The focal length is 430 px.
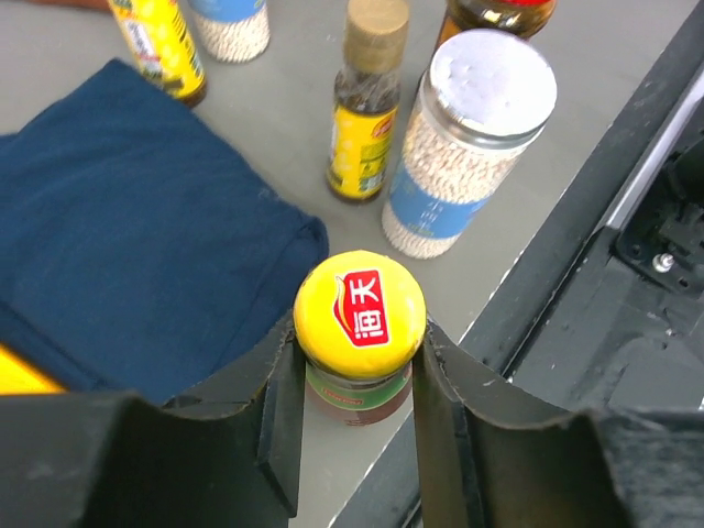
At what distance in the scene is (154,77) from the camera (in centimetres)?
30.9

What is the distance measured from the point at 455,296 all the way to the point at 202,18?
0.28 metres

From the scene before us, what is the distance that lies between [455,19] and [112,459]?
0.29 metres

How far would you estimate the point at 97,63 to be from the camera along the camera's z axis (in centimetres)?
35.0

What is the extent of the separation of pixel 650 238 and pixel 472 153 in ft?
0.73

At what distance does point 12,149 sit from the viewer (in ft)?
0.94

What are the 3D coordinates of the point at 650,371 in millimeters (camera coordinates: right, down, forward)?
(204, 74, 295)

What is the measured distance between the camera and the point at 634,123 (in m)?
0.39

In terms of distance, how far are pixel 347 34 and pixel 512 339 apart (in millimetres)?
233

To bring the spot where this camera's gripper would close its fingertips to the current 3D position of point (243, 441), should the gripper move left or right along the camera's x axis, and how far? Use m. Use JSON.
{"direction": "left", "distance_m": 0.019}

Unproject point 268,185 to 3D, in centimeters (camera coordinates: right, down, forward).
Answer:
(-6.1, -5.4, 29.4)

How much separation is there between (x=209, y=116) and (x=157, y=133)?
0.05 m

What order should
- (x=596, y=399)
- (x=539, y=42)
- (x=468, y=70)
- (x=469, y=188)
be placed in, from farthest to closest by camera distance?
(x=539, y=42) > (x=596, y=399) > (x=469, y=188) > (x=468, y=70)

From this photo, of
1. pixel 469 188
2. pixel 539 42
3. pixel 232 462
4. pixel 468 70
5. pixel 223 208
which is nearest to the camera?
pixel 232 462

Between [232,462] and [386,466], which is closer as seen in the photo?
[232,462]

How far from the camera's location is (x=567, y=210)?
0.35 meters

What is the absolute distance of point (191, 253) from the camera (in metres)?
0.25

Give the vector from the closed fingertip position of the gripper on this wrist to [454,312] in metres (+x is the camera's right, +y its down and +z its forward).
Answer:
(0.068, 0.015, 0.156)

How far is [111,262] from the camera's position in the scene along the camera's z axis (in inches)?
10.00

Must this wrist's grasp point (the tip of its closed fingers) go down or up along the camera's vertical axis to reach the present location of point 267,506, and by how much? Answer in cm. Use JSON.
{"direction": "down", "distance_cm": 2.8}

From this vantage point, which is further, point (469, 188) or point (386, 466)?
point (386, 466)

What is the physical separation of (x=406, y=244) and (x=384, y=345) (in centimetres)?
20.2

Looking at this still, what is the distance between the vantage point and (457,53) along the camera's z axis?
0.19m

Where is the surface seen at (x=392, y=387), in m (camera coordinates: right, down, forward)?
(0.011, 0.039, 0.135)

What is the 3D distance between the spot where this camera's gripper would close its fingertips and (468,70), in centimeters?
11.9

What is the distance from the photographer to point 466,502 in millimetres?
68

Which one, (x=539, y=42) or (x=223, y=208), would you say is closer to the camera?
(x=223, y=208)
